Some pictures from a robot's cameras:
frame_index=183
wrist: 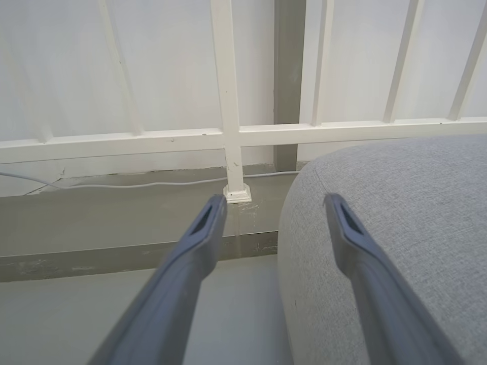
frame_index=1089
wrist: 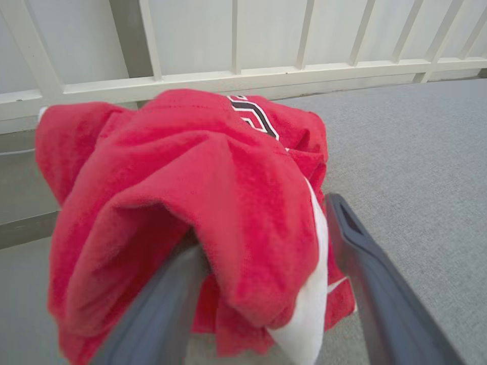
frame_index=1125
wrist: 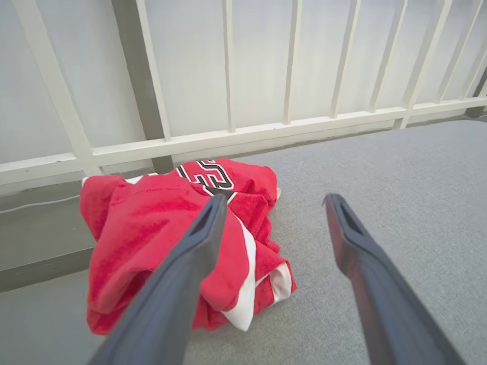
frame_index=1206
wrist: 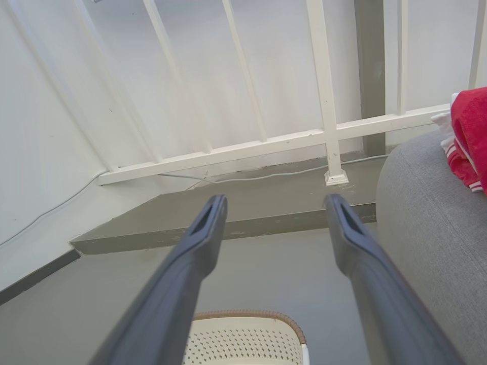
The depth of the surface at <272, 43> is 85.6 centimetres.
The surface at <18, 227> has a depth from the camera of 90.8 centimetres.
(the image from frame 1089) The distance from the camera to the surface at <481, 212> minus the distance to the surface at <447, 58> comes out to -71.4 centimetres.
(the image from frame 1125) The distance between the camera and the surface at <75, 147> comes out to 67.2 centimetres.
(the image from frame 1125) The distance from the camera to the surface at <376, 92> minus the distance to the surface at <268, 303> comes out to 68.6 centimetres.
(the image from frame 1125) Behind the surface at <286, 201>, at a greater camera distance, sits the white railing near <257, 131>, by 49.5 centimetres.
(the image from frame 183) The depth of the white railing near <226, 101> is 53.6 centimetres.
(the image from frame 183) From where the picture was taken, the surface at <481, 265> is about 13.2 centimetres away.
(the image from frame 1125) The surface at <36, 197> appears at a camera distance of 74.3 centimetres.
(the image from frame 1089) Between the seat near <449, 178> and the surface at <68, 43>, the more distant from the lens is the surface at <68, 43>.
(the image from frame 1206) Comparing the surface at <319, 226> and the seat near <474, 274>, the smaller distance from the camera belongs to the seat near <474, 274>.
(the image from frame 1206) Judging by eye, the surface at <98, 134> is 92.2 centimetres from the camera.
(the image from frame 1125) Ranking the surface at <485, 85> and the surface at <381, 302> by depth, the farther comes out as the surface at <485, 85>.
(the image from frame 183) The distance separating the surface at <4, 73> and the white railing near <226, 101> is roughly 65.1 centimetres.
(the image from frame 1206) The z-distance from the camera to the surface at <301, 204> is 77.2 centimetres.
